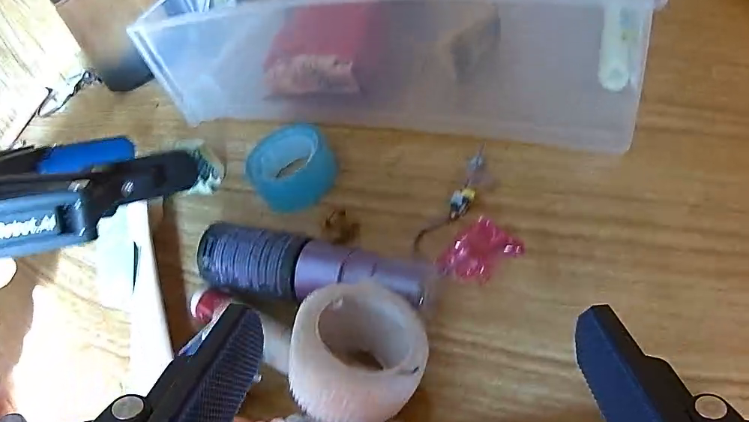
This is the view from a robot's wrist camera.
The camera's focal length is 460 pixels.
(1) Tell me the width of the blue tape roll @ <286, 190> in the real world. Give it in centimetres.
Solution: Measured across, the blue tape roll @ <286, 190> comes to 3.6 cm.
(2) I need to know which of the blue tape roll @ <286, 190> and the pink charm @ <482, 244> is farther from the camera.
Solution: In terms of distance to the camera, between the blue tape roll @ <286, 190> and the pink charm @ <482, 244> the larger belongs to the blue tape roll.
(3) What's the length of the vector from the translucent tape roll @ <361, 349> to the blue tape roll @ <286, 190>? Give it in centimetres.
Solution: Taking depth into account, the translucent tape roll @ <361, 349> and the blue tape roll @ <286, 190> are 8.4 cm apart.
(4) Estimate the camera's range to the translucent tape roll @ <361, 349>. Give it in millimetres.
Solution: The distance between the lens and the translucent tape roll @ <361, 349> is 132 mm.
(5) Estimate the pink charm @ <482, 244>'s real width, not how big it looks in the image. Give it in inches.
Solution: The span of the pink charm @ <482, 244> from edge to edge is 1.0 in.
